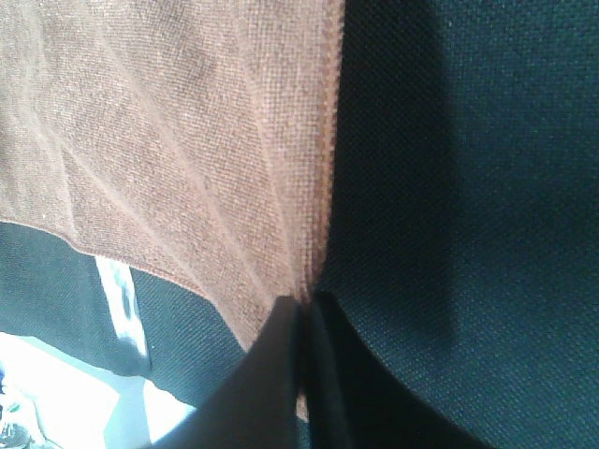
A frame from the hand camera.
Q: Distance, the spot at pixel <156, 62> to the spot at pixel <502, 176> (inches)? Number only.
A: 5
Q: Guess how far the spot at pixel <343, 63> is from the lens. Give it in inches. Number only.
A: 6
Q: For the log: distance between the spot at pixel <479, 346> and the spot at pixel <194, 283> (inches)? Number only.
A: 5
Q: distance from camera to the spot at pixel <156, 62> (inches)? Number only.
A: 7
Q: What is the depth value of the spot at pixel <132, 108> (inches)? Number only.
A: 8
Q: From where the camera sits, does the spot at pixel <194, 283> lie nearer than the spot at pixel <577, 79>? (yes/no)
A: No
